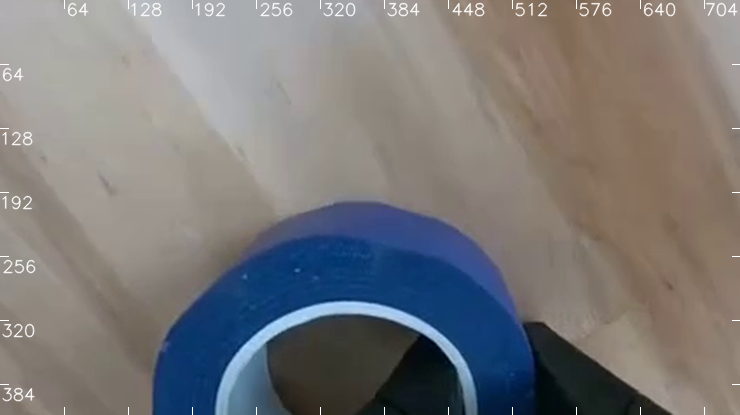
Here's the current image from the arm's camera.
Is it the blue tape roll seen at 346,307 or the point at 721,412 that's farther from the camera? The point at 721,412
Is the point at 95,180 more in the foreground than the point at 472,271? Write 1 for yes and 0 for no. 0
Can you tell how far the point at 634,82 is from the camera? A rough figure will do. Around 94mm
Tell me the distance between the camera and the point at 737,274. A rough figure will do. Around 97mm
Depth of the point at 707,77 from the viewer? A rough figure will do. Around 92mm
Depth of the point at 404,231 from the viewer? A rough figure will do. Around 90mm
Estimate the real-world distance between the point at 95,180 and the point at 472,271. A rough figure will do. Around 74mm
